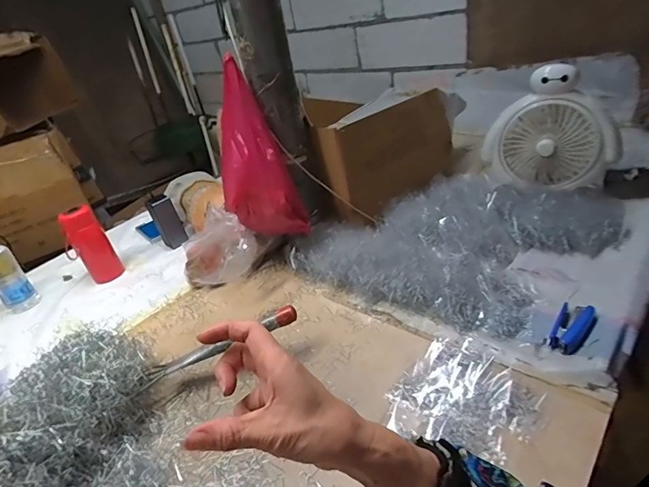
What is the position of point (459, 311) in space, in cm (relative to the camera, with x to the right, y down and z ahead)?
(21.4, 10.7, 64.4)

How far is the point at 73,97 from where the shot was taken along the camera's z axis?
2010mm

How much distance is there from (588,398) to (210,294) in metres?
0.65

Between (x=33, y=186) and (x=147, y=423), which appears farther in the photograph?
(x=33, y=186)

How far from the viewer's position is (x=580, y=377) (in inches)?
20.46

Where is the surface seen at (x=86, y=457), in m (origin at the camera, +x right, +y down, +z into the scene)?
(-0.291, 0.261, 0.496)

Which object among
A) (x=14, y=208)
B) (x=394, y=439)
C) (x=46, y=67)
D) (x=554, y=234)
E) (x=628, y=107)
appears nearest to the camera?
(x=394, y=439)

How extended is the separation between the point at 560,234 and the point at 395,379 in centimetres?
43.2

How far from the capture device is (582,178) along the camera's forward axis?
0.87 metres

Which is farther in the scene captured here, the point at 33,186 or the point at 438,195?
the point at 33,186

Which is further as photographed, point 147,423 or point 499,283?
point 499,283

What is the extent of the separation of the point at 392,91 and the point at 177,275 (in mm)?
1521

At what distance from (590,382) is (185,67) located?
2.71 meters

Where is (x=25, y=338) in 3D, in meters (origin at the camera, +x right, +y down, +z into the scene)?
(-0.587, 0.186, 0.798)

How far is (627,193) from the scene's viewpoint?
2.732 ft

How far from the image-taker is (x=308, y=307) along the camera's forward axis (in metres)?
0.74

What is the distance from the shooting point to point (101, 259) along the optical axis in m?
0.92

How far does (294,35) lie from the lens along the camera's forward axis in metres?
2.07

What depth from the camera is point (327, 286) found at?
0.78 metres

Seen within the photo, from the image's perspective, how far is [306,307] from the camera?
736 millimetres

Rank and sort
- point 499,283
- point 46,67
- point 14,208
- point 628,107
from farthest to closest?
point 46,67 > point 14,208 > point 628,107 > point 499,283

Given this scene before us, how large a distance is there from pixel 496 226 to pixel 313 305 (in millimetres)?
387

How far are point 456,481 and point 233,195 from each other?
598 millimetres
